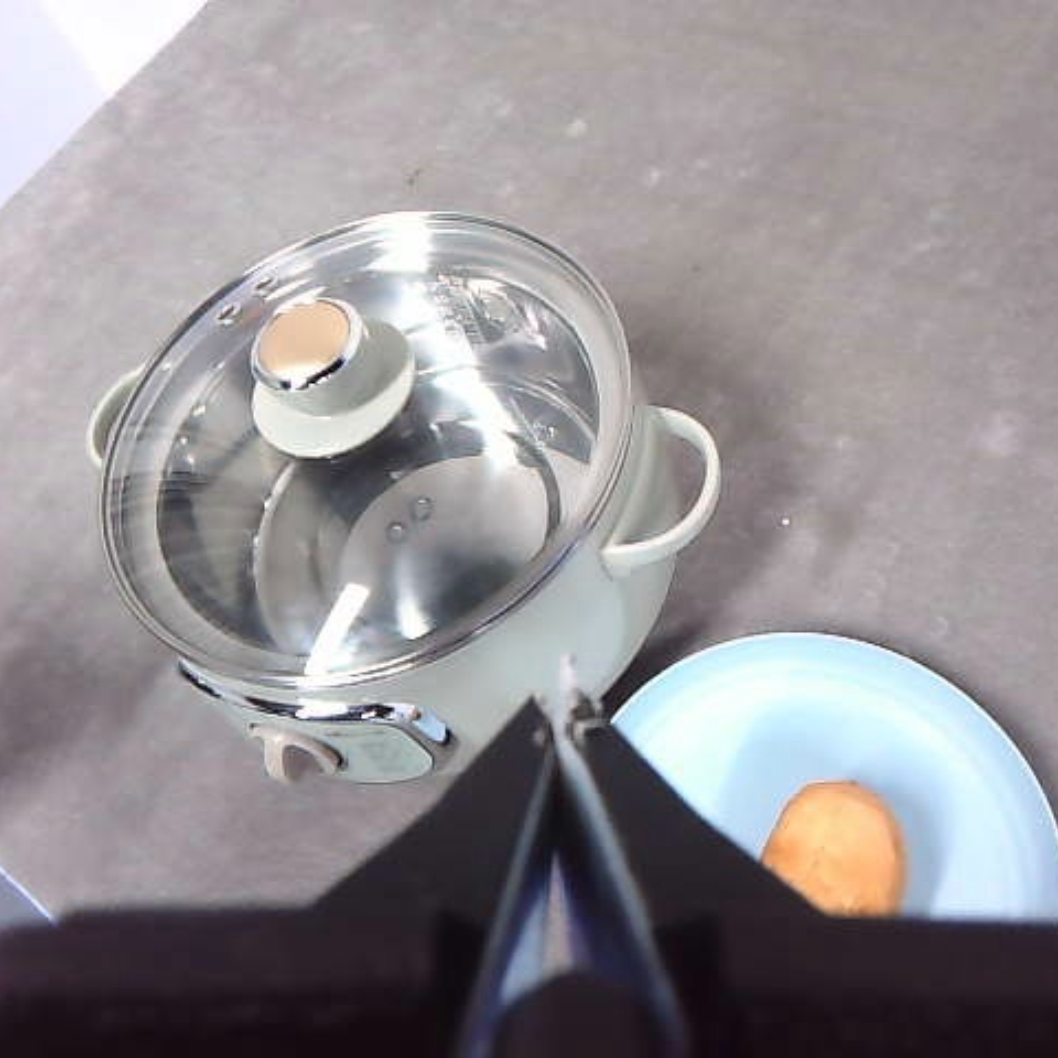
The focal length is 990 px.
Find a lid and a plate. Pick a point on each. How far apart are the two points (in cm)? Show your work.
Lid: pixel (369, 373), depth ≈ 39.0 cm
Plate: pixel (754, 717), depth ≈ 45.8 cm
Gap in the image plane ≈ 22.2 cm
Depth gap = 45.8 − 39.0 = 6.8 cm
Total distance = √(gap in the image plane² + depth gap²) = √(22.2² + 6.8²) = 23.2 cm
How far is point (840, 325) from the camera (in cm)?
56.3
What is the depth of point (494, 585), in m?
0.509
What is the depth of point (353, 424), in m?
0.393
